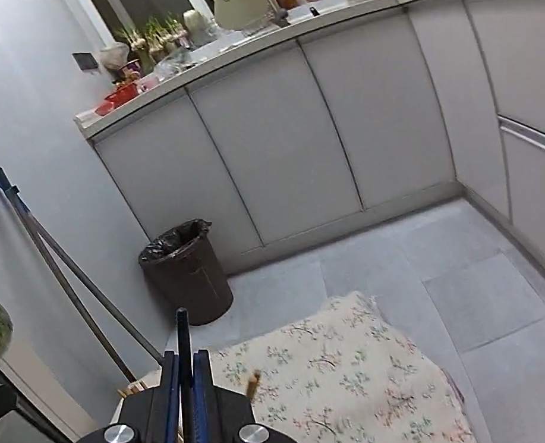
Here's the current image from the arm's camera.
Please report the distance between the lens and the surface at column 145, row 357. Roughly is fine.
106 centimetres
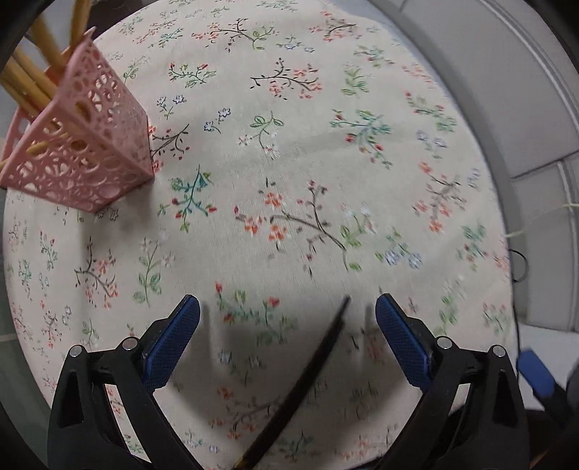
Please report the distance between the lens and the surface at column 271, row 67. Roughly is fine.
15 centimetres
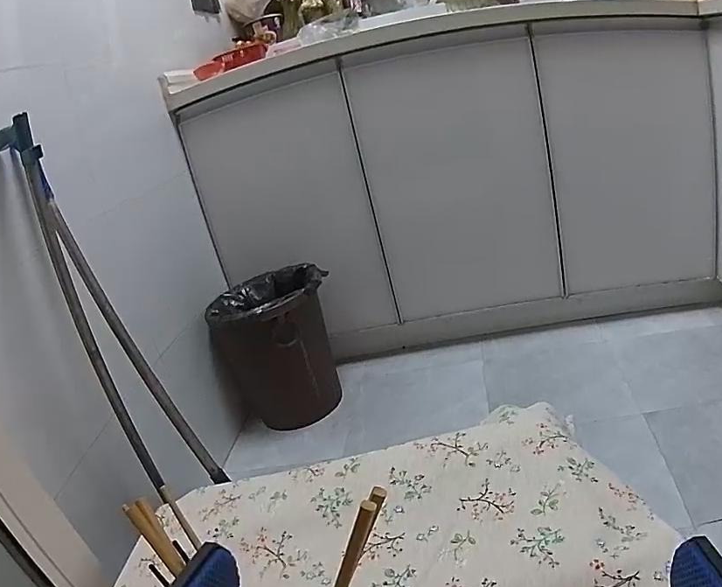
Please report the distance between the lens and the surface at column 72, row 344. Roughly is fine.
76 centimetres
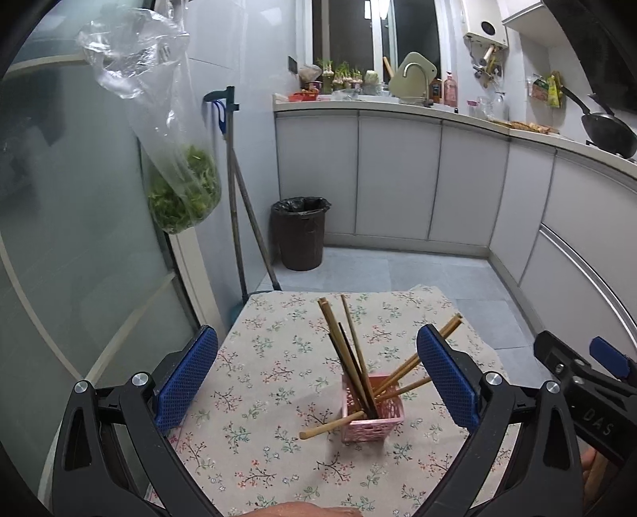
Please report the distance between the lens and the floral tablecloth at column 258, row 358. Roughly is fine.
44 centimetres
